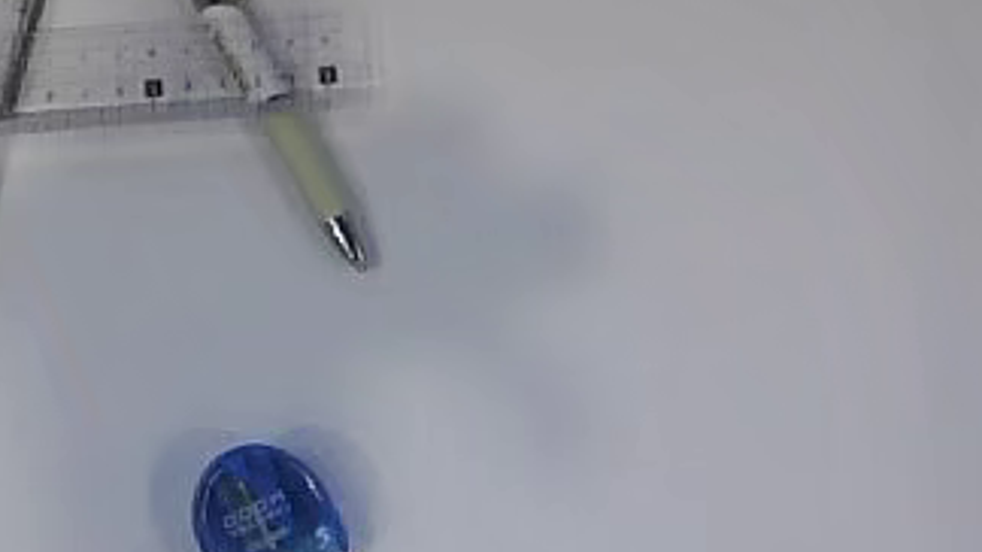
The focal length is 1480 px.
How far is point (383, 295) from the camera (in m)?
0.419
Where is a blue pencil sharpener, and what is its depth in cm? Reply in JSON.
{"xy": [271, 532], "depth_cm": 39.3}
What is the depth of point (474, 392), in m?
0.413
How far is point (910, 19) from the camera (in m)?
0.425
